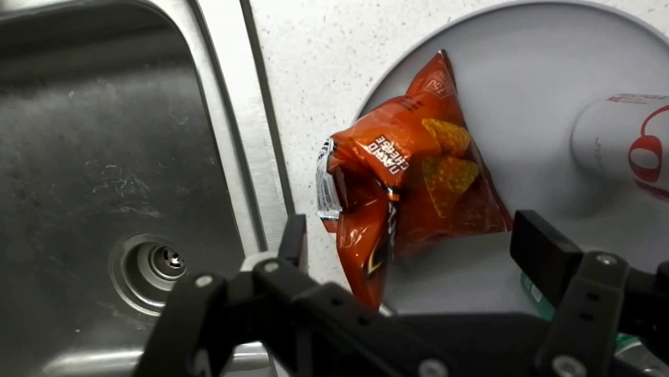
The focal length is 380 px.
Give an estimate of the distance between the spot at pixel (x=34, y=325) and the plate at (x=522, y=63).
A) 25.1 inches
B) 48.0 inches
A)
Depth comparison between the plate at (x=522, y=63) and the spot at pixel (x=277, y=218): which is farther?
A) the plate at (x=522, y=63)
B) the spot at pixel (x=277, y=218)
B)
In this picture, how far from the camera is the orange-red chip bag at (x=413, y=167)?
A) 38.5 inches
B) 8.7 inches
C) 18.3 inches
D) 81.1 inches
B)
